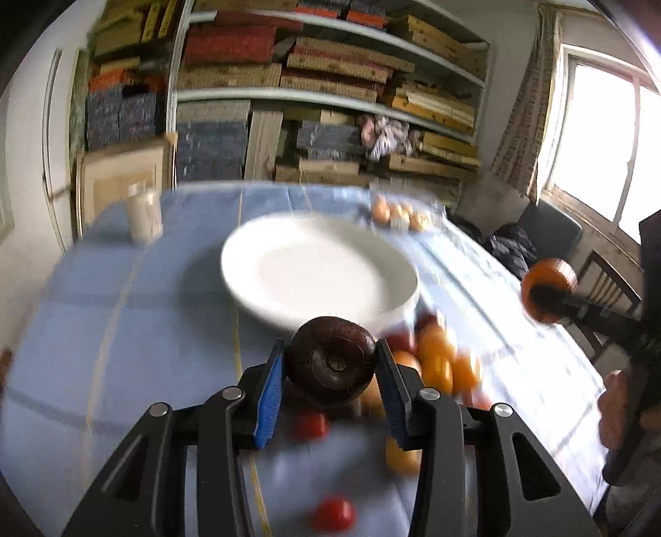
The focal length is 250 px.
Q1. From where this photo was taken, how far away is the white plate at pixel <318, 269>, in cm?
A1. 35.8

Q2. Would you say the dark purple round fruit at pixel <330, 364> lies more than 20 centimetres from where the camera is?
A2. no

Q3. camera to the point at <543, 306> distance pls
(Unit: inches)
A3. 4.6

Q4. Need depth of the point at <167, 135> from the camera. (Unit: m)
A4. 0.909

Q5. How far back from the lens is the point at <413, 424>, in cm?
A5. 6.8

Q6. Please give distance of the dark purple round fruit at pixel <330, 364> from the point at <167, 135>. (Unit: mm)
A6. 1369

